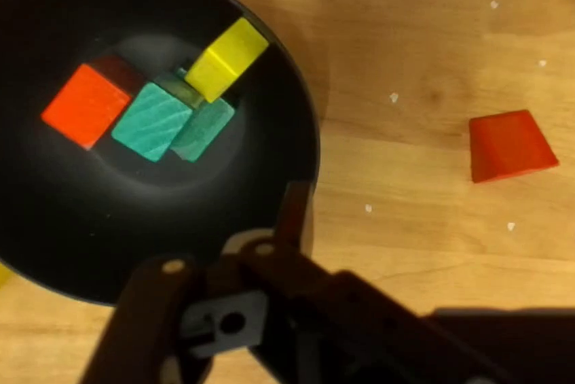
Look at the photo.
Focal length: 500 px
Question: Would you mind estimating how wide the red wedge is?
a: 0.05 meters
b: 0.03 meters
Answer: a

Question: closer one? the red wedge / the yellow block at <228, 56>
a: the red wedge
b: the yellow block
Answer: b

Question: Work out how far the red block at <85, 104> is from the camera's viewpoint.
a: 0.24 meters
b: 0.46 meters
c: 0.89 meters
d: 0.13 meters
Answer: a

